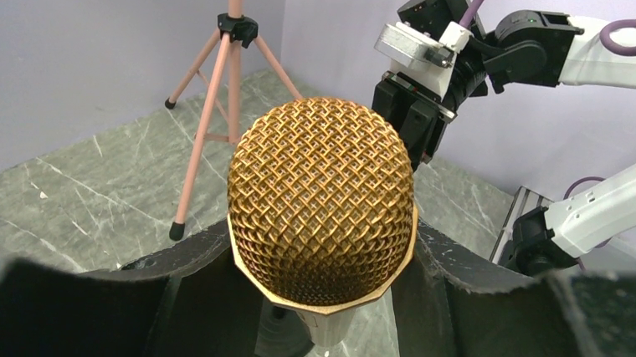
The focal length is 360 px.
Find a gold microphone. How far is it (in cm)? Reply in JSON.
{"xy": [321, 218], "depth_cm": 7.5}
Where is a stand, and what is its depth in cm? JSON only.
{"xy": [235, 34], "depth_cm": 51.9}
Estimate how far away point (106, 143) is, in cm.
65.4
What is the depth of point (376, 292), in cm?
8.5
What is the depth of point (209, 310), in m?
0.073
